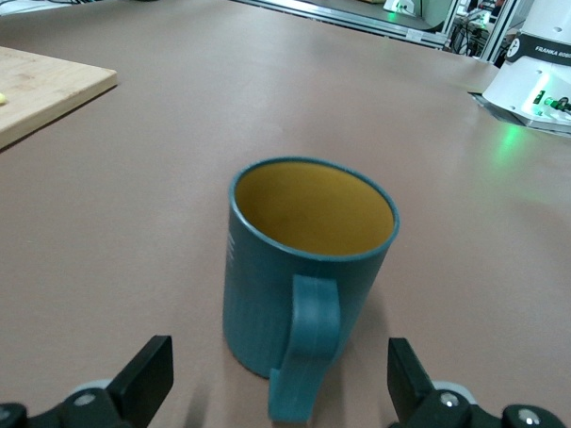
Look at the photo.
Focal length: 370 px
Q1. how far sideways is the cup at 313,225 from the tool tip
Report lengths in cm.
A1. 1.5 centimetres to the right

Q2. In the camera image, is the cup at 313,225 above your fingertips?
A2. yes

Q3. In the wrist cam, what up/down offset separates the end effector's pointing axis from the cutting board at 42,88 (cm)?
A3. 16.9 centimetres up

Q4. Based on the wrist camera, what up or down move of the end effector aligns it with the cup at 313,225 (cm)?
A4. 4.6 centimetres up

